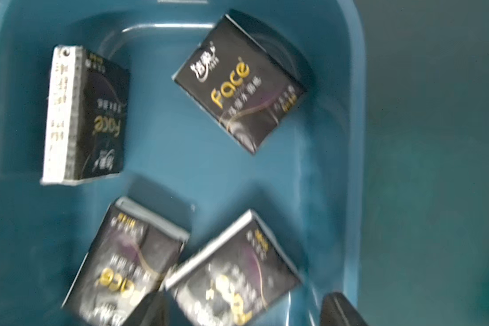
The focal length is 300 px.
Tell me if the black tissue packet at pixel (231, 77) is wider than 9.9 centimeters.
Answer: nope
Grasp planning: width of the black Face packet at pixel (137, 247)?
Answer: roughly 4.4 centimeters
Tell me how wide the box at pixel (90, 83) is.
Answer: roughly 4.5 centimeters
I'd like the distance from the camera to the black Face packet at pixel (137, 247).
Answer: roughly 17.2 centimeters
